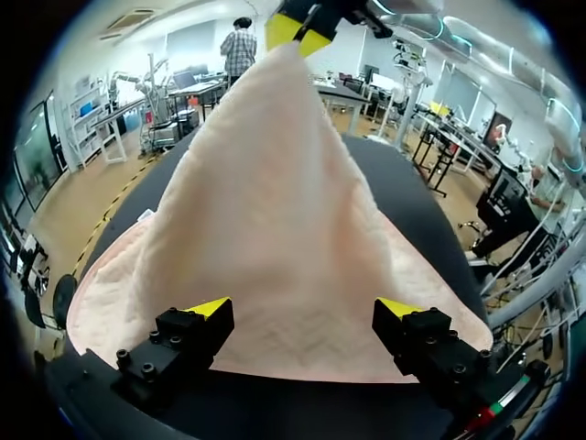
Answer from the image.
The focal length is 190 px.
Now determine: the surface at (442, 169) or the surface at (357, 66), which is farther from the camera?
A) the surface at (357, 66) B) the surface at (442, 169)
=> A) the surface at (357, 66)
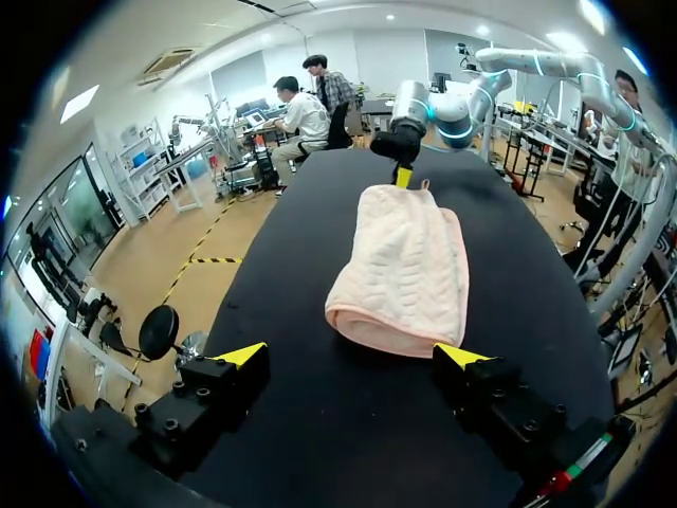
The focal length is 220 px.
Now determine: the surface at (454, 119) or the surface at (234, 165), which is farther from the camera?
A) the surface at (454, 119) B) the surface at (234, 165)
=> B) the surface at (234, 165)
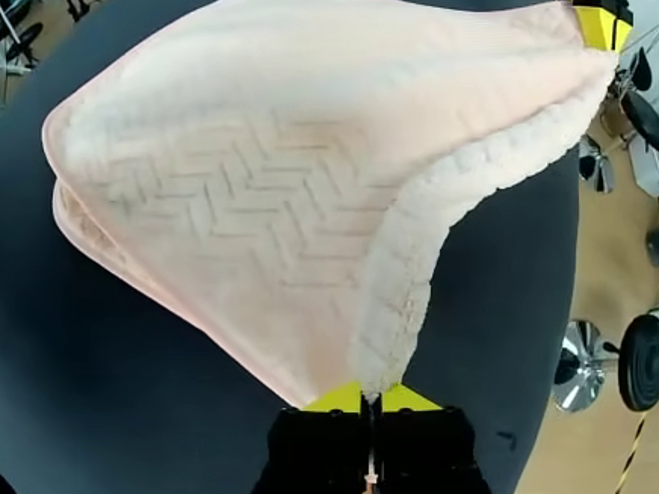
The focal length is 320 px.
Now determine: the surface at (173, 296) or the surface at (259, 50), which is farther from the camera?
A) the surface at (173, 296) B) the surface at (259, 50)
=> B) the surface at (259, 50)
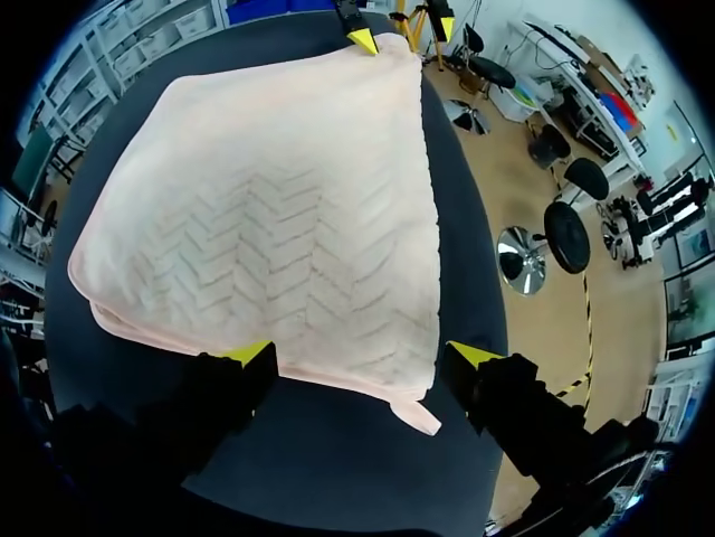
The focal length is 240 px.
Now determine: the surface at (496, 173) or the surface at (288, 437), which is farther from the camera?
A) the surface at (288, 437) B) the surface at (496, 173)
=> B) the surface at (496, 173)
